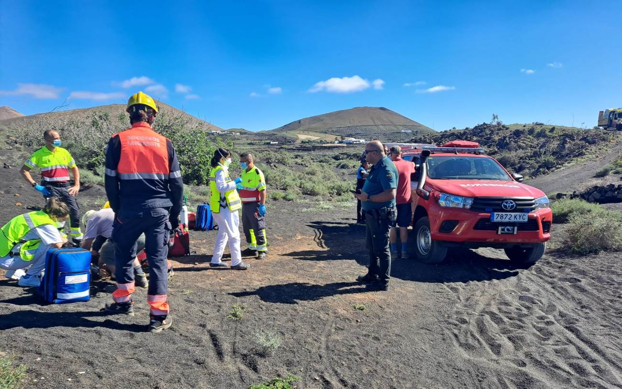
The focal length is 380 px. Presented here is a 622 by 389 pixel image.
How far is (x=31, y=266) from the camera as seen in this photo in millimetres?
4398

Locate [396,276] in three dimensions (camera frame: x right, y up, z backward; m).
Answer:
(1.36, -1.29, -5.98)

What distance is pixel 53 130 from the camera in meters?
6.01

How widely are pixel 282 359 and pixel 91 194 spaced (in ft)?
36.7

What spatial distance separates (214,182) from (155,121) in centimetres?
1158

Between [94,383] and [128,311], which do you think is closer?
[94,383]

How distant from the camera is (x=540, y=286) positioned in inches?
219

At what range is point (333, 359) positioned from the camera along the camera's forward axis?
341 cm

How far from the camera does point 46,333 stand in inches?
128

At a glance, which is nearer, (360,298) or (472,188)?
(360,298)

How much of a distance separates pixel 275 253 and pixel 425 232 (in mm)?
2841

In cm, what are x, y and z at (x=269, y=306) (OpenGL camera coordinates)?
(-49, -134, -452)

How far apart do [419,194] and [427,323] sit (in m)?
3.00

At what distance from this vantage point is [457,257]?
711 cm

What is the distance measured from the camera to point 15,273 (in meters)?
4.54

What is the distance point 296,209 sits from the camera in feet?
44.0

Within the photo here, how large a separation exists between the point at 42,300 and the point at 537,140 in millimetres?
42989

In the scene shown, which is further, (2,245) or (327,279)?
(327,279)

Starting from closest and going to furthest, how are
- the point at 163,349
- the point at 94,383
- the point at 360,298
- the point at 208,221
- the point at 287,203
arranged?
the point at 94,383
the point at 163,349
the point at 360,298
the point at 208,221
the point at 287,203

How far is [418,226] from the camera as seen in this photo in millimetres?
6797

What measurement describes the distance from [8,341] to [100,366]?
0.82 meters

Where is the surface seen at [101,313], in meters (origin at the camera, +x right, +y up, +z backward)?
(-2.15, -1.22, -3.89)

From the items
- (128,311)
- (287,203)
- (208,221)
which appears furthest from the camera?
(287,203)
